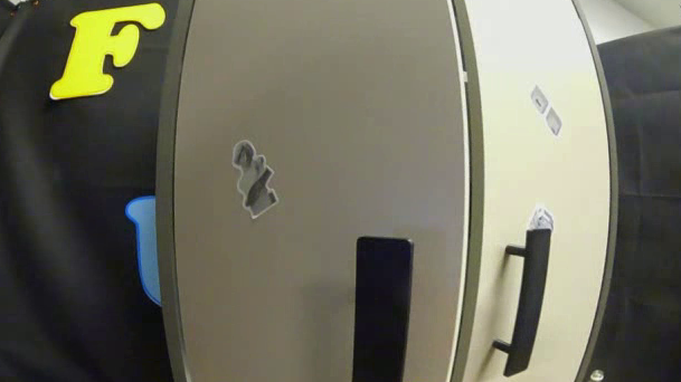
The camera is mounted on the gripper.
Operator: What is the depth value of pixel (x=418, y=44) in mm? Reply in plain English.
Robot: Maybe 226 millimeters.
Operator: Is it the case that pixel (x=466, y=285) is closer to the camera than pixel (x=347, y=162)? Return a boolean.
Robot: True
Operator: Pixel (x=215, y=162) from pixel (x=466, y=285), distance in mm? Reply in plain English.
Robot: It's about 236 millimeters.
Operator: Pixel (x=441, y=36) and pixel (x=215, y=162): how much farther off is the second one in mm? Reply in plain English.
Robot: It's 87 millimeters deeper.
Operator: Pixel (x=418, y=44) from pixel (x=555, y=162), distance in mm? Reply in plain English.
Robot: It comes to 155 millimeters.
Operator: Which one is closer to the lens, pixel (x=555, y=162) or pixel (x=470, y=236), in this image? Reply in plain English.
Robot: That's pixel (x=470, y=236).
